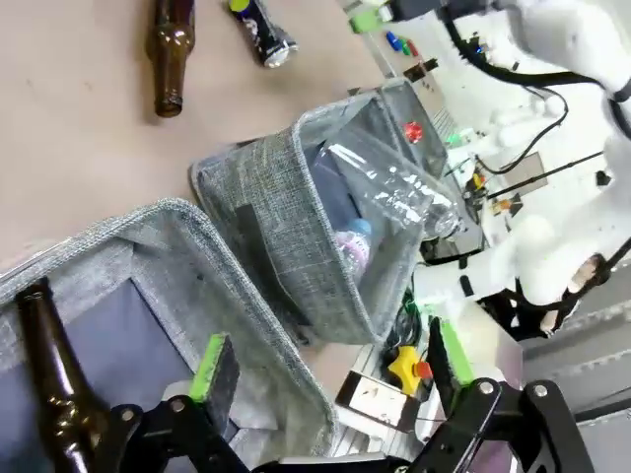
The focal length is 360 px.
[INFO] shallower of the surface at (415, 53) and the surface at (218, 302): the surface at (218, 302)
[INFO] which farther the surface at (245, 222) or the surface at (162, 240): the surface at (245, 222)
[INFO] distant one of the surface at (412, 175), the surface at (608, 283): the surface at (608, 283)
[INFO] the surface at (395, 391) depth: 59.3 centimetres
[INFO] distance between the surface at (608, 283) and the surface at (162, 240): 374.1 centimetres
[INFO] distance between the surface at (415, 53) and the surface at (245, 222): 241.8 centimetres
